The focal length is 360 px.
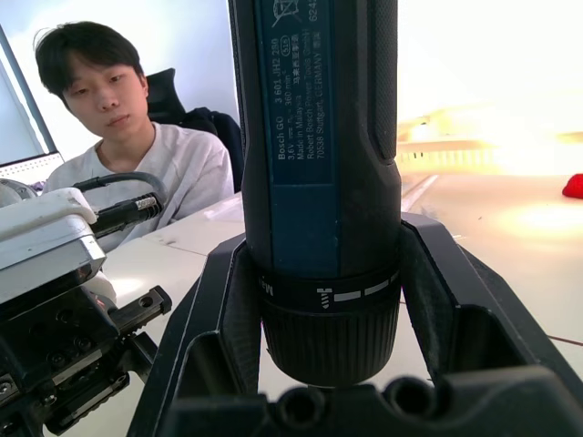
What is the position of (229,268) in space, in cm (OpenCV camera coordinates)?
(-1.3, 1.1, 7.5)

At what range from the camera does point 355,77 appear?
0.064 m

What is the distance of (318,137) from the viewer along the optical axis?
6.7cm

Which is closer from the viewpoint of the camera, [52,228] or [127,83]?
[52,228]

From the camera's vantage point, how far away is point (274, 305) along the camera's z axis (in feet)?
0.274

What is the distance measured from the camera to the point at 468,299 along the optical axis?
60 millimetres

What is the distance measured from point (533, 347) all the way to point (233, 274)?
0.055m

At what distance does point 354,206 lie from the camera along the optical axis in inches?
2.79

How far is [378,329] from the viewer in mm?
83

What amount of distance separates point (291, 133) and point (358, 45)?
0.064ft

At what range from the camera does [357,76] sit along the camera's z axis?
64 mm

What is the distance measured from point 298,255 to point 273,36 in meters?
0.043

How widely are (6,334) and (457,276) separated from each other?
14.3 cm

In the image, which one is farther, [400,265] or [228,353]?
[400,265]

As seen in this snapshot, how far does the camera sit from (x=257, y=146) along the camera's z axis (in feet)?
0.233

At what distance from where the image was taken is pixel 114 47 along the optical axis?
0.730 m

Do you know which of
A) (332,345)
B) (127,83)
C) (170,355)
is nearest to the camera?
(170,355)

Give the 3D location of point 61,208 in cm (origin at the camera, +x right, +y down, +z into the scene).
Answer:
(-6.9, -0.3, 10.3)

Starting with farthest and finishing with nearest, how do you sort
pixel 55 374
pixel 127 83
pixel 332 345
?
pixel 127 83 > pixel 55 374 > pixel 332 345

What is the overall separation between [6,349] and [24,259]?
4.6cm

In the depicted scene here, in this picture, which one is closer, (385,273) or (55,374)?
(385,273)

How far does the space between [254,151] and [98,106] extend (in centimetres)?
81.3

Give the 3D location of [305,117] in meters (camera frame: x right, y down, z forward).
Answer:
(0.002, -0.019, 0.066)
